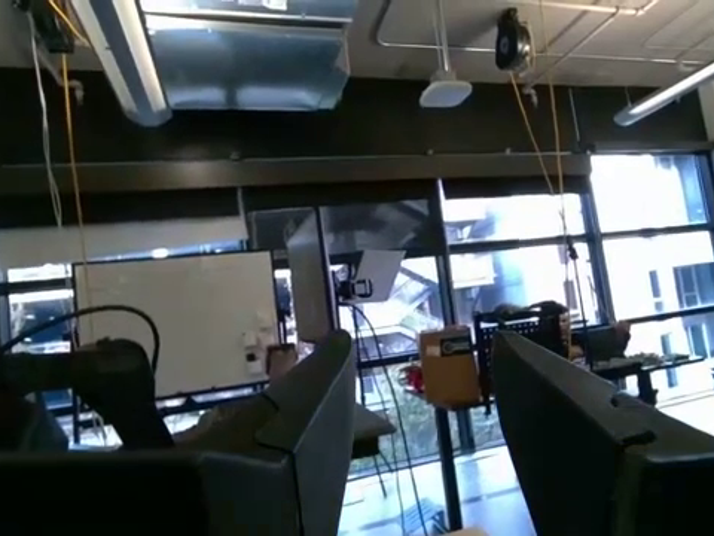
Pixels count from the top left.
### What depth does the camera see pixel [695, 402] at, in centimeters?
Roughly 414.0 cm.

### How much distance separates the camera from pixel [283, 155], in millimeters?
Looks like 3600 mm.

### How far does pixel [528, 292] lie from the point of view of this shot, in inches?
That's 159.3 in.

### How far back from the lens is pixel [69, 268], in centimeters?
Roughly 317.7 cm from the viewpoint.

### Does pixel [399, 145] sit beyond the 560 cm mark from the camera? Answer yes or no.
No

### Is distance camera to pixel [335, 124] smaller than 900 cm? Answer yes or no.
Yes

